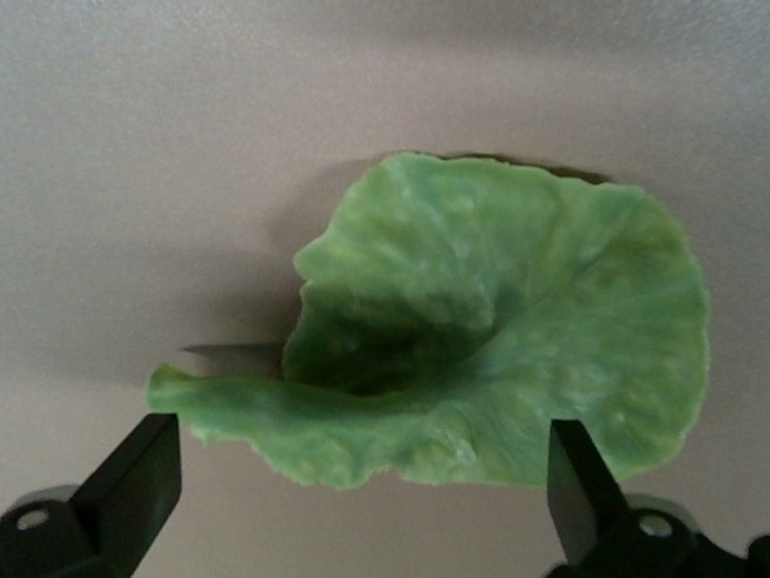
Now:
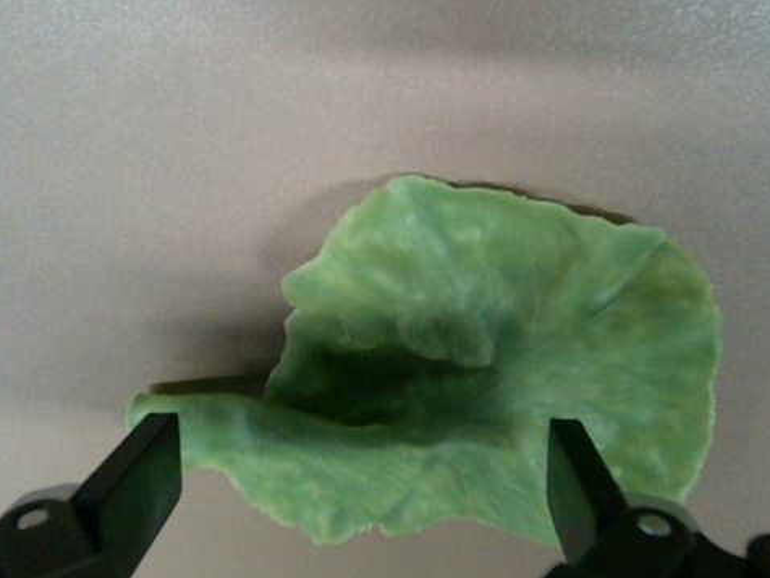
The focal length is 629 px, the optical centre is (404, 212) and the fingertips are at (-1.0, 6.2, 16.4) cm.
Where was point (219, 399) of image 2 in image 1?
[234, 381]
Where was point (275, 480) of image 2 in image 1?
[295, 445]
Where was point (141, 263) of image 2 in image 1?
[161, 235]
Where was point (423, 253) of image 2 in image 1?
[421, 224]
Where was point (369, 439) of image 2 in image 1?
[382, 403]
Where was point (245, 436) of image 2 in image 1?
[263, 410]
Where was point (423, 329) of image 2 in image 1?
[427, 295]
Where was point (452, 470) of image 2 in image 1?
[463, 422]
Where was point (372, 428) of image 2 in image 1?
[385, 394]
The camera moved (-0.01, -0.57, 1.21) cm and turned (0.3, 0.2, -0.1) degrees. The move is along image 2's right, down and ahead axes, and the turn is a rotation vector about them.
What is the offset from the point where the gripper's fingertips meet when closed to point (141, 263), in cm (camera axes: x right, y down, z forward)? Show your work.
Same point in image 1: (161, 235)
Lens distortion: small
Without the rotation = (161, 235) rotated by (-0.3, -0.2, 0.1) degrees = (158, 238)
Shift in y = 238 − 263 = -25 px
Pixels from centre = 238 − 212 = 26 px
Depth = (focal length × move down − pixels from centre × move ahead) / shift = (629 × (-0.57) − 26 × 1.21) / (-25) = (-358.53 − 31.46) / (-25) = -389.99 / (-25) = 15.6 cm
Right of the camera = (x − centre x) × depth / focal length = (141 − 404) × 15.6 / 629 = -6.5 cm
Down from the camera = (y − centre y) × depth / focal length = (263 − 212) × 15.6 / 629 = 1.3 cm
Offset = (right, down, depth) − fingertips = (-6.5, 1.3, 15.6) − (-1.0, 6.2, 16.4) = (-5.5, -4.9, -0.8) cm
Between the fingers? no
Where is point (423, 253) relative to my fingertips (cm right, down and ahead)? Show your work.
Same point in image 1: (421, 224)
Lens distortion: small
Without the rotation = (421, 224) rotated by (-0.3, -0.2, 0.1) degrees = (419, 227)
Shift in y = 227 − 253 = -26 px
Pixels from centre = 227 − 212 = 15 px
Depth = (focal length × move down − pixels from centre × move ahead) / shift = (629 × (-0.57) − 15 × 1.21) / (-26) = (-358.53 − 18.15) / (-26) = -376.68 / (-26) = 14.5 cm
Right of the camera = (x − centre x) × depth / focal length = (423 − 404) × 14.5 / 629 = 0.4 cm
Down from the camera = (y − centre y) × depth / focal length = (253 − 212) × 14.5 / 629 = 0.9 cm
Offset = (right, down, depth) − fingertips = (0.4, 0.9, 14.5) − (-1.0, 6.2, 16.4) = (1.4, -5.3, -1.9) cm
Between the fingers? no
